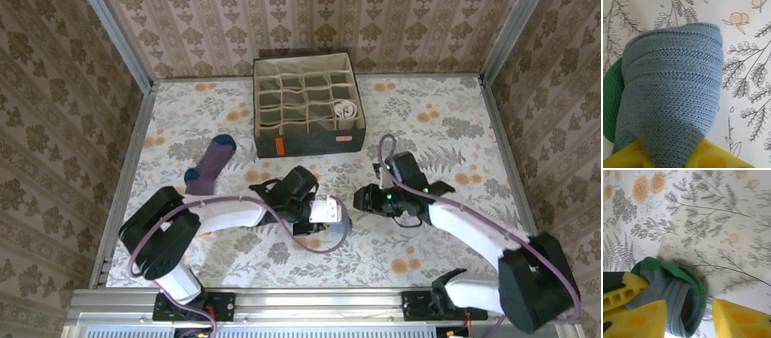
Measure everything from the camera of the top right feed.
Operator: Up or down in the image to point at the grey-blue sock located at (672,93)? Answer in a sentence.
Robot: Head up to aim at the grey-blue sock located at (672,93).
